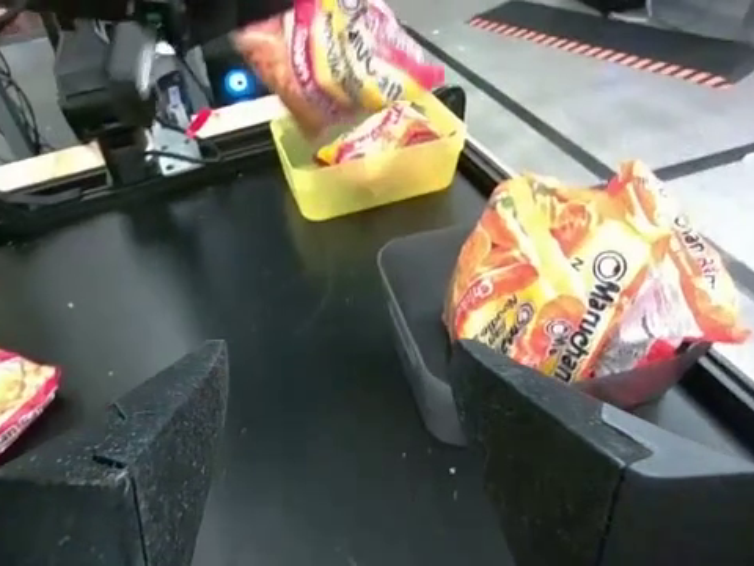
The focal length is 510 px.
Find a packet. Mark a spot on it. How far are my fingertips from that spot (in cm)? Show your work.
Where the fingertips would meet: at (352, 366), depth ≈ 10.9 cm
Packet: at (332, 54), depth ≈ 31.9 cm
Forward = object depth - fingertip depth = 31.9 - 10.9 = 21.0 cm
Right of the fingertips ≈ 0.8 cm
Down from the fingertips ≈ -15.9 cm
Straight-line distance = √(forward² + right² + down²) = √(21.0² + 0.8² + (-15.9)²) = 26.4 cm
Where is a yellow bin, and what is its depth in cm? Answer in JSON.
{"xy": [395, 175], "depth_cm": 51.6}
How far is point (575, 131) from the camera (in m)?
2.076
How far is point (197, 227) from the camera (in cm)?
55.6
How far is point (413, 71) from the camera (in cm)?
32.9
